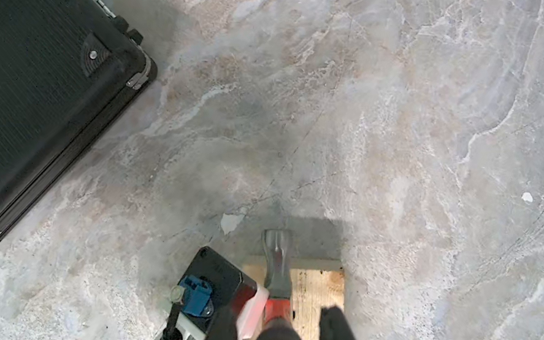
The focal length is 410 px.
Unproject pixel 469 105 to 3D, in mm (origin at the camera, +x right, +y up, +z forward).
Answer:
(172, 54, 355)

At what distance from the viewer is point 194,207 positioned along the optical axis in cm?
36.7

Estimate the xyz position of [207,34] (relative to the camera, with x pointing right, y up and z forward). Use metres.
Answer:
(-0.059, 0.119, 0.370)

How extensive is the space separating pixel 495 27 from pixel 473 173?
123 mm

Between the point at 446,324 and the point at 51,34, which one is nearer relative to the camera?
the point at 51,34

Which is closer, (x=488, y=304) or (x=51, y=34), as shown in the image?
(x=51, y=34)

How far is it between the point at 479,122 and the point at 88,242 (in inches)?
13.86

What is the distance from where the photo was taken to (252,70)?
0.37m

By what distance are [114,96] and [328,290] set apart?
0.22 metres

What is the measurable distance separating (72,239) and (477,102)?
1.213 ft

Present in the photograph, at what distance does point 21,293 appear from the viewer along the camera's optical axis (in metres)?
0.38

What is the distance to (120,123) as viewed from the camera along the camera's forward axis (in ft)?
1.23

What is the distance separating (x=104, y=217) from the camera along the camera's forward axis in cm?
37.2

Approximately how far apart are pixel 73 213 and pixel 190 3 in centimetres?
20.6

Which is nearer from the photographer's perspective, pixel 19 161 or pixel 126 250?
pixel 19 161

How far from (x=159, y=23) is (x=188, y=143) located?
0.363 ft

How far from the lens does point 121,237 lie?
14.57 inches

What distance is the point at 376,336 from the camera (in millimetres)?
357

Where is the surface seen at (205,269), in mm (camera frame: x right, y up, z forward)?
(-38, -51, 249)

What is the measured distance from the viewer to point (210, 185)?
1.205ft

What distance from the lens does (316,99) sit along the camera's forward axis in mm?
363
